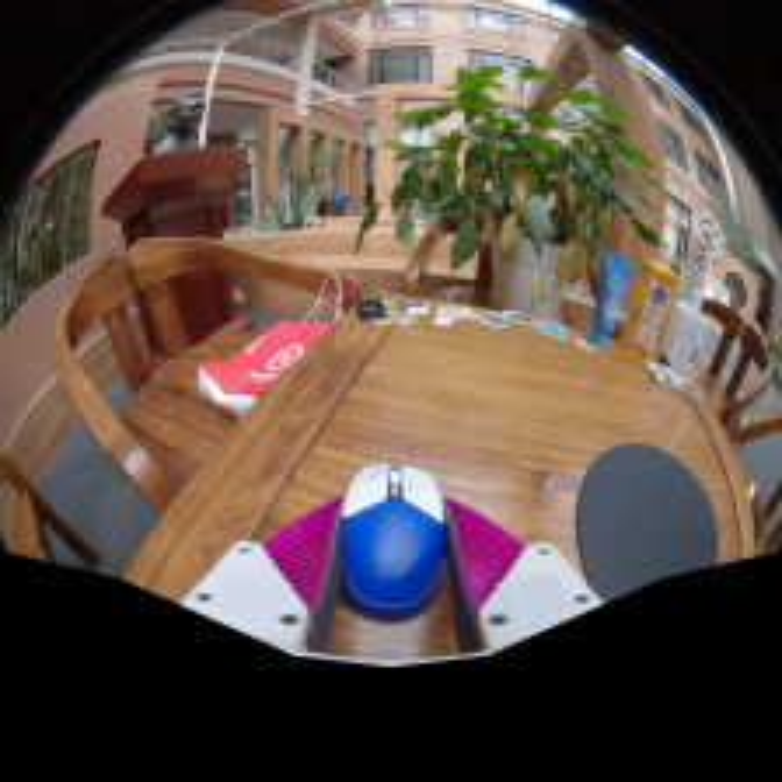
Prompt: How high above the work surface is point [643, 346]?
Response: Roughly 2.6cm.

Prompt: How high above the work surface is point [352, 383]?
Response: Roughly 0.0cm.

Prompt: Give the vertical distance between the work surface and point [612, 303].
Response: Roughly 7.7cm.

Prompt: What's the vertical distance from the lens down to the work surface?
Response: Roughly 18.8cm.

